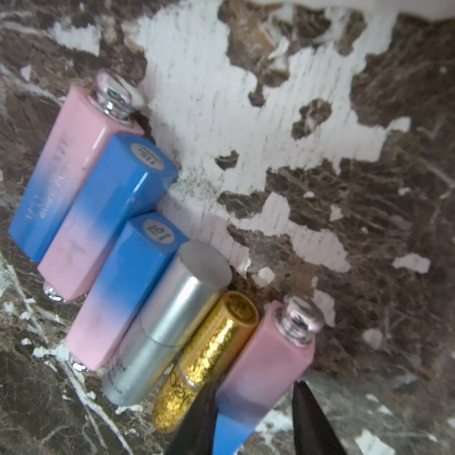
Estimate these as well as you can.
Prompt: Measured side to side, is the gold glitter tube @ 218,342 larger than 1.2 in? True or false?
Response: False.

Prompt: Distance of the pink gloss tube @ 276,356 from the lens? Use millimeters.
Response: About 89 mm.

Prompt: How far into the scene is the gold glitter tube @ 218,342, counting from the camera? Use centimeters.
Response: About 9.7 cm.

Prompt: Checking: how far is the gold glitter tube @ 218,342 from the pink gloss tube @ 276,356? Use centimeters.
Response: About 2.3 cm.

